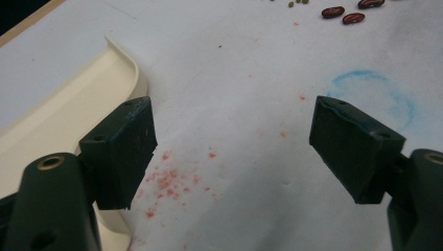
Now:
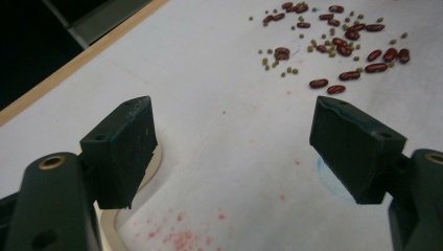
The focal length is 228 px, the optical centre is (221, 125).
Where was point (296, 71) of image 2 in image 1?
[306, 1]
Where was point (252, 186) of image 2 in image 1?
[248, 123]
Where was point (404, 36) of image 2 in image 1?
out of view
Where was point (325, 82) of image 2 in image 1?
[341, 10]
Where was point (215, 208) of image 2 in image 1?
[206, 146]
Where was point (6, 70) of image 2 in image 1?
out of view
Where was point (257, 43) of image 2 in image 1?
out of view
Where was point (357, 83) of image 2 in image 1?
[380, 10]
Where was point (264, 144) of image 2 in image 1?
[265, 79]
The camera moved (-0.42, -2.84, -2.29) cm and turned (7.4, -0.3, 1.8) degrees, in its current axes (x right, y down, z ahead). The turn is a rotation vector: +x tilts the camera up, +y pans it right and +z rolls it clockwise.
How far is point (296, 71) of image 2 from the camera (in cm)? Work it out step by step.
Match in image 1: (306, 1)
Lens distortion: small
Corrected for the turn = (306, 1) rotated by (-7.4, 0.3, -1.8) degrees = (299, 34)
Parallax in y = 34 − 71 = -37 px
Pixels from centre = 34 − 125 = -91 px
Depth = (focal length × move down − pixels from centre × move ahead) / parallax = (228 × (-2.84) − (-91) × (-2.29)) / (-37) = (-647.52 − 208.39) / (-37) = -855.91 / (-37) = 23.1 cm
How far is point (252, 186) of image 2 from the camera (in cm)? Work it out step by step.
Match in image 1: (248, 123)
Lens distortion: small
Corrected for the turn = (248, 123) rotated by (-7.4, 0.3, -1.8) degrees = (250, 152)
Parallax in y = 152 − 186 = -34 px
Pixels from centre = 152 − 125 = 27 px
Depth = (focal length × move down − pixels from centre × move ahead) / parallax = (228 × (-2.84) − 27 × (-2.29)) / (-34) = (-647.52 − (-61.83)) / (-34) = -585.69 / (-34) = 17.2 cm
